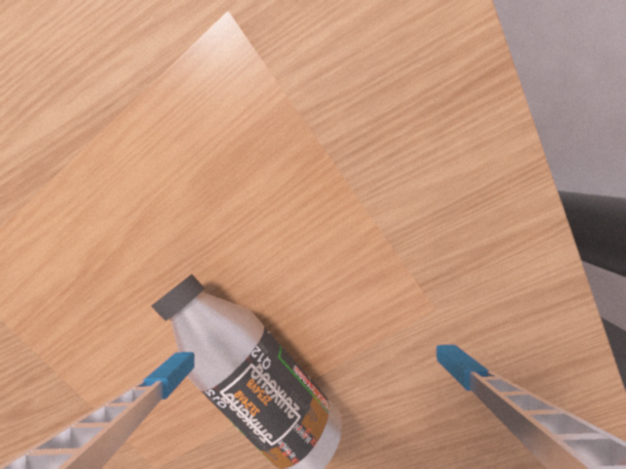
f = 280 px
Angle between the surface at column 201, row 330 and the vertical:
53 degrees
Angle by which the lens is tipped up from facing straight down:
14 degrees
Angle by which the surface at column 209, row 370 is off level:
6 degrees
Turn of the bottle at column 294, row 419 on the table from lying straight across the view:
52 degrees
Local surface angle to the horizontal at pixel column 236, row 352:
43 degrees
